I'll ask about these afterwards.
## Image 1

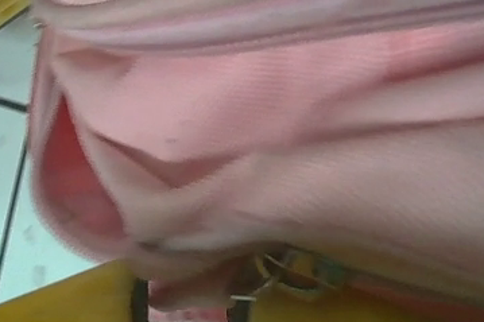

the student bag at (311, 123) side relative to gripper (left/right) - Right
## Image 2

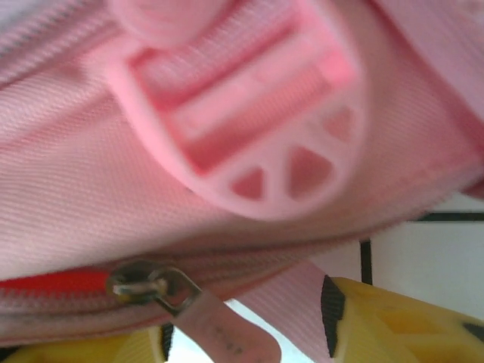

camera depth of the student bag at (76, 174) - 71 millimetres
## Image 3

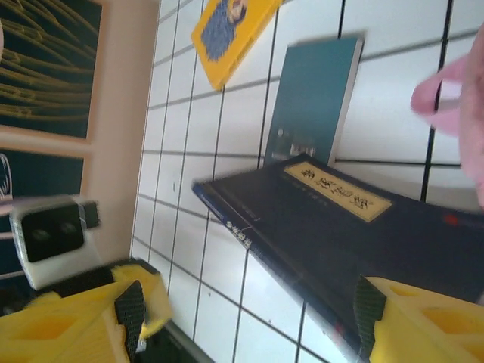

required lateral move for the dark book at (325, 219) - Right
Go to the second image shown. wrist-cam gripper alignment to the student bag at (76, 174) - Left by 41 millimetres; up by 43 millimetres
